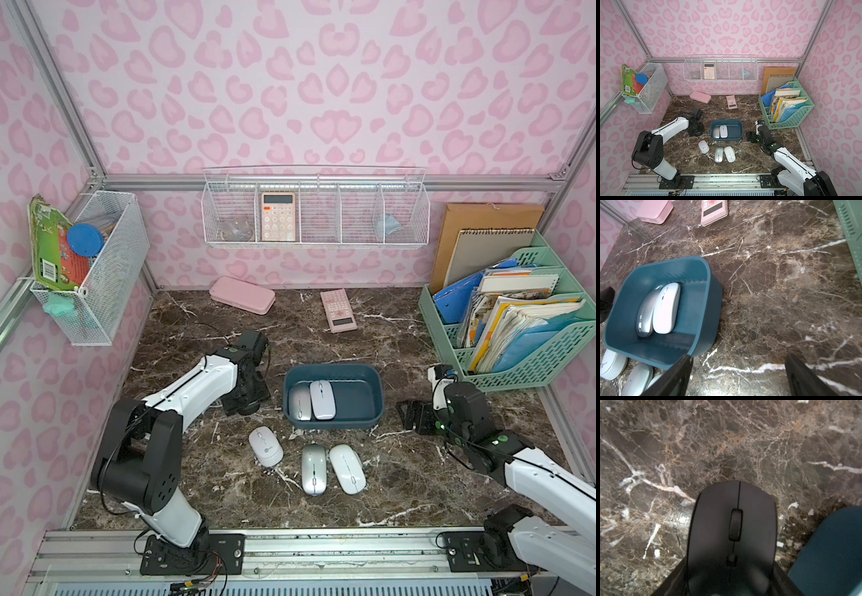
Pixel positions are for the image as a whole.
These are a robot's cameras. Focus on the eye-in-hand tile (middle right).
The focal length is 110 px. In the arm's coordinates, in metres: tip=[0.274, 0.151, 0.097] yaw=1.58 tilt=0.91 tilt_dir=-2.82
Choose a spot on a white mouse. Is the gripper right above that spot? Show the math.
White mouse: at (667, 308)
Where the gripper would land: (758, 355)
Offset right in the picture: about -0.185 m
Offset up in the picture: about 0.080 m
Picture right, in the arm's axes = (cos(yaw), sin(yaw)) = (cos(1.58), sin(1.58)) = (-0.009, 1.000)
Picture up, in the arm's axes = (-sin(yaw), cos(yaw)) = (-1.000, -0.009)
Move = offset right * picture right + offset up * picture up = -0.185 * (-0.009, 1.000) + 0.080 * (-1.000, -0.009) = (-0.078, -0.186) m
New position = tip + move = (0.274, 0.151) + (-0.078, -0.186) = (0.196, -0.035) m
Distance to move = sqrt((-0.078)^2 + (-0.186)^2) = 0.202 m
Lined up (within 0.02 m)? 0.202 >= 0.02, so no
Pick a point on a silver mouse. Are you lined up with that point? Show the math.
Silver mouse: at (646, 314)
Where the gripper would land: (758, 355)
Offset right in the picture: about -0.247 m
Offset up in the picture: about 0.074 m
Picture right, in the arm's axes = (cos(yaw), sin(yaw)) = (cos(1.58), sin(1.58)) = (-0.009, 1.000)
Picture up, in the arm's axes = (-sin(yaw), cos(yaw)) = (-1.000, -0.009)
Move = offset right * picture right + offset up * picture up = -0.247 * (-0.009, 1.000) + 0.074 * (-1.000, -0.009) = (-0.072, -0.248) m
New position = tip + move = (0.274, 0.151) + (-0.072, -0.248) = (0.202, -0.097) m
Distance to move = sqrt((-0.072)^2 + (-0.248)^2) = 0.258 m
Lined up (within 0.02 m)? 0.258 >= 0.02, so no
